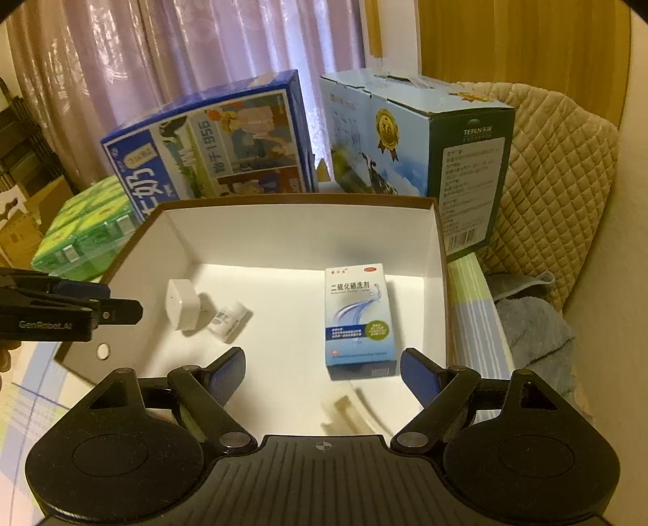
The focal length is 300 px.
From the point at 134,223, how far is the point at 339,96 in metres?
0.377

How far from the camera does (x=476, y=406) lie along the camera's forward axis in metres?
0.081

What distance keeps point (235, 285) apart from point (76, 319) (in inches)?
10.58

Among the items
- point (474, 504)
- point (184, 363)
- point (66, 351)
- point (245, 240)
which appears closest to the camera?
point (474, 504)

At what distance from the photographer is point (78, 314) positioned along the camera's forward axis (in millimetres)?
135

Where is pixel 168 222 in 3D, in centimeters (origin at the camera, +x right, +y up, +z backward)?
(-21.2, 8.0, -37.4)

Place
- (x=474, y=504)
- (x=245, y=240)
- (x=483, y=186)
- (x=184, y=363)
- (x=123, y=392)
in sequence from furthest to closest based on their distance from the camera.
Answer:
(x=245, y=240), (x=184, y=363), (x=483, y=186), (x=123, y=392), (x=474, y=504)

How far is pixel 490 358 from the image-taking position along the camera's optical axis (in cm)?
28.1

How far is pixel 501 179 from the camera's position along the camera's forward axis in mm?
302

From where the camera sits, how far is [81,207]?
0.472 m

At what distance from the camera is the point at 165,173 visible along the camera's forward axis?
36.2 cm

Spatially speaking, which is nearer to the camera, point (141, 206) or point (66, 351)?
point (66, 351)

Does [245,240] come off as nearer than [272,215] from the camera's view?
No

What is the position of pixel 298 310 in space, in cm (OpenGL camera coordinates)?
(-2.8, -3.5, -35.9)

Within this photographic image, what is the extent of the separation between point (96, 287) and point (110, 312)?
6.6cm

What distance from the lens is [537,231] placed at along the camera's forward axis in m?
0.498

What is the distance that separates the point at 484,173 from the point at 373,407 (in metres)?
0.274

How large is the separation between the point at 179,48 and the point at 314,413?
4.707ft

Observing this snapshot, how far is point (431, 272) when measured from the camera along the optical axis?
296 mm

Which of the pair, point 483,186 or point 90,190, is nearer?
point 483,186

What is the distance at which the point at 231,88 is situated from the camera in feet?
0.993

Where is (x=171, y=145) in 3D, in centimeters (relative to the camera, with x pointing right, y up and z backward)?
(-19.5, 17.4, -32.9)

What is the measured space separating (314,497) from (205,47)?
1454 millimetres
